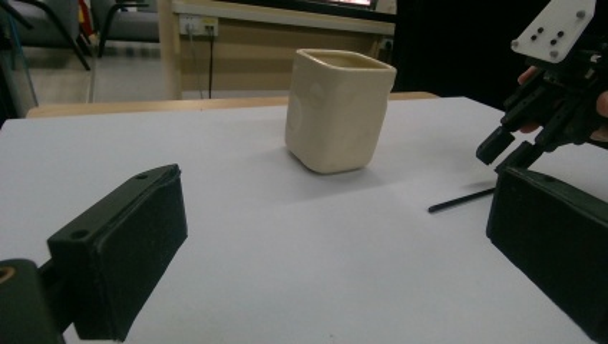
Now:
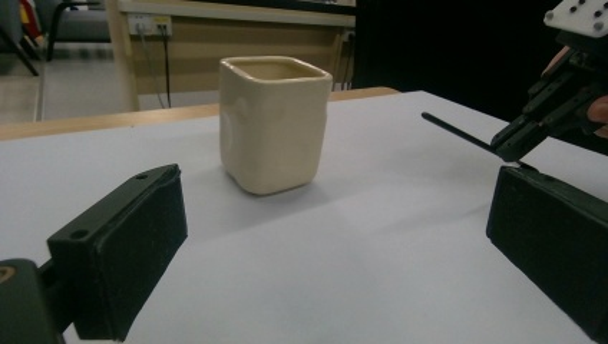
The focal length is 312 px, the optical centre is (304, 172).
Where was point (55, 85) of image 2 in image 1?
[104, 79]
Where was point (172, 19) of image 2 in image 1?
[219, 21]
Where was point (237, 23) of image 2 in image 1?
[279, 27]
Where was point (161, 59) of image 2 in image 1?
[206, 58]
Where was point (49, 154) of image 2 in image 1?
[137, 127]
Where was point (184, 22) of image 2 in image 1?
[230, 24]
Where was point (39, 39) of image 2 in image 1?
[92, 37]
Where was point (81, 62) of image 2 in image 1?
[127, 59]
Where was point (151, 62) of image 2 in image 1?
[196, 60]
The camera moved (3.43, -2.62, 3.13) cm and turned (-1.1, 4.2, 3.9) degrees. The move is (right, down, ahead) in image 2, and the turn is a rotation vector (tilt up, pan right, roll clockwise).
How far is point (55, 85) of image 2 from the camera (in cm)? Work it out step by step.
Match in image 1: (104, 79)
Lens distortion: small
Without the rotation = (104, 79) rotated by (1.1, -4.2, -3.9) degrees = (62, 83)
Disparity in x = 62 − 55 = 7 px, too small to triangulate
Depth ≈ 245.5 cm
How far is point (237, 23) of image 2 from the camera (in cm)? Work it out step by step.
Match in image 1: (279, 27)
Lens distortion: small
Without the rotation = (279, 27) rotated by (1.1, -4.2, -3.9) degrees = (245, 21)
Disparity in x = 245 − 237 = 8 px, too small to triangulate
Depth ≈ 156.4 cm
